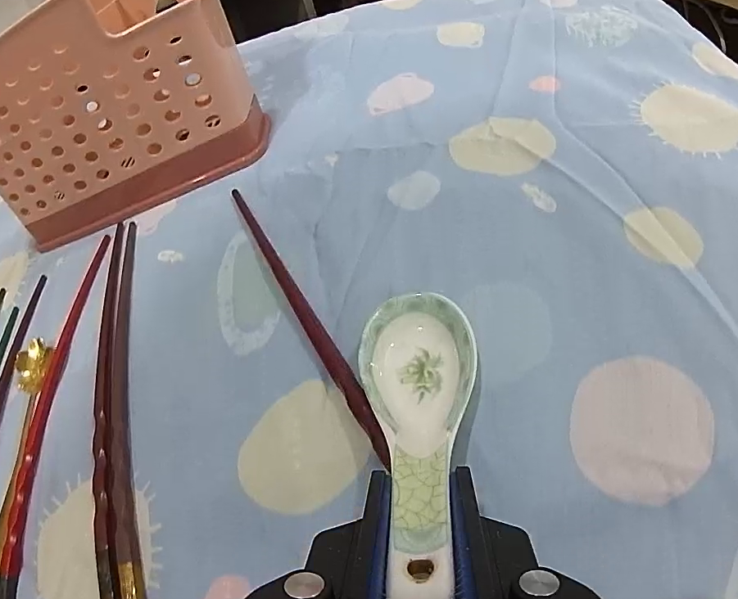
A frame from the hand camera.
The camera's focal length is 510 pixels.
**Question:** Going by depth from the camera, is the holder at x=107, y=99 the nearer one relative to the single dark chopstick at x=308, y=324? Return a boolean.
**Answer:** False

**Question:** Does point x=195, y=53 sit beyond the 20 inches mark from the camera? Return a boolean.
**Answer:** False

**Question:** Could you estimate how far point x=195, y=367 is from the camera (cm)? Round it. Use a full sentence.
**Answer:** Point x=195, y=367 lies at roughly 20 centimetres from the camera.

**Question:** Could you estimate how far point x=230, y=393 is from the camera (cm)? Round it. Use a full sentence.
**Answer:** Measured from the camera, point x=230, y=393 is 18 centimetres away.

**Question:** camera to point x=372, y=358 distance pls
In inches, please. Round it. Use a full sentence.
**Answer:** The distance from the camera to point x=372, y=358 is 6 inches.

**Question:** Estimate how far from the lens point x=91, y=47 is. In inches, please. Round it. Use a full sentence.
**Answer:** Point x=91, y=47 lies at roughly 8 inches from the camera.

